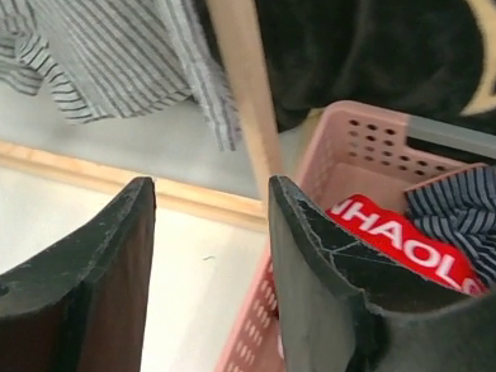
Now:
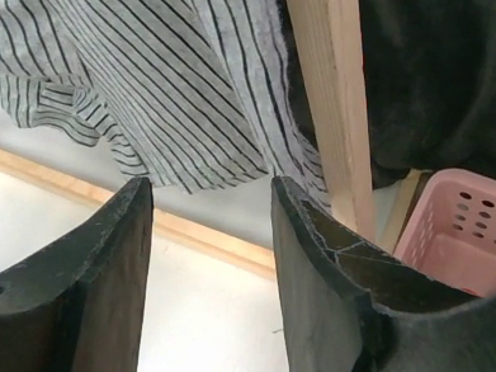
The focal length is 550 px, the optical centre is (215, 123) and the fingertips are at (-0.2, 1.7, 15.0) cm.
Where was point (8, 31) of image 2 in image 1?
out of view
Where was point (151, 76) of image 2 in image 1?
[88, 6]
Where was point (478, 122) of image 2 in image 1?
[358, 59]
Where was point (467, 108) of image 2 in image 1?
[349, 48]
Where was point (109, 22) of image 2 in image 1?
out of view
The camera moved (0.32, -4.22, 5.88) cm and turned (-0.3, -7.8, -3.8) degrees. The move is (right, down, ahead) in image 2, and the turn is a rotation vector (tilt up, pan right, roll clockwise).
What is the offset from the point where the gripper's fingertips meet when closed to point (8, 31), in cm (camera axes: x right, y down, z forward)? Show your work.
Same point in image 1: out of view, so can't triangulate
Estimated depth ≈ 21.5 cm
Right of the camera = (x - centre x) · depth / focal length = (8 - 215) · 21.5 / 550 = -8.1 cm
Down from the camera = (y - centre y) · depth / focal length = (31 - 123) · 21.5 / 550 = -3.6 cm
From the fingertips = (right, down, depth) - fingertips = (-8.1, -3.6, 21.5) - (-0.2, 1.7, 15.0) = (-7.9, -5.3, 6.5) cm
Would the fingertips close on that exact spot? no
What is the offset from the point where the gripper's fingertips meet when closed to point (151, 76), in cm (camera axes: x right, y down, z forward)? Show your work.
Same point in image 1: (88, 6)
Lens distortion: small
With the camera's turn undone = (88, 6) rotated by (0.3, 7.8, 3.8) degrees = (173, 0)
Parallax in y = 0 - 76 = -76 px
Pixels from centre = 0 - 123 = -123 px
Depth = (focal length · move down - pixels from centre · move ahead) / parallax = (550 · (-4.22) - (-123) · 5.88) / (-76) = (-2321 - (-723.24)) / (-76) = -1597.76 / (-76) = 21.0 cm
Right of the camera = (x - centre x) · depth / focal length = (151 - 215) · 21.0 / 550 = -2.4 cm
Down from the camera = (y - centre y) · depth / focal length = (76 - 123) · 21.0 / 550 = -1.8 cm
From the fingertips = (right, down, depth) - fingertips = (-2.4, -1.8, 21.0) - (-0.2, 1.7, 15.0) = (-2.2, -3.5, 6.0) cm
Would the fingertips close on that exact spot? no
